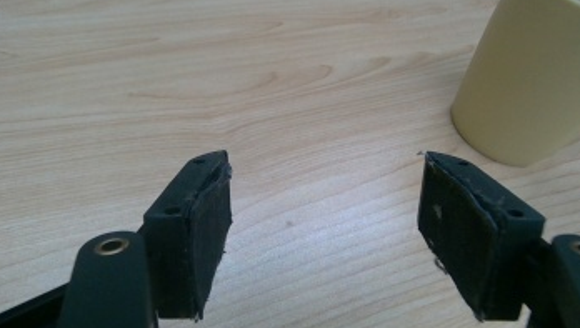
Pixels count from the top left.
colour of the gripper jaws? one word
Black
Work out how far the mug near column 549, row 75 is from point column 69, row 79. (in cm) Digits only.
27.7
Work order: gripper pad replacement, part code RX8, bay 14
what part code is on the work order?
The part code is RX8.
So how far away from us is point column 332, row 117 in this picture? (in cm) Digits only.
23.7
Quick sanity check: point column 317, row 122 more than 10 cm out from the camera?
Yes.
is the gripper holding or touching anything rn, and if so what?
Nothing, the gripper is empty.
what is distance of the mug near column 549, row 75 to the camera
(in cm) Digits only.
17.2
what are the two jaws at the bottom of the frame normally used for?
They are used to grip and pick up objects.
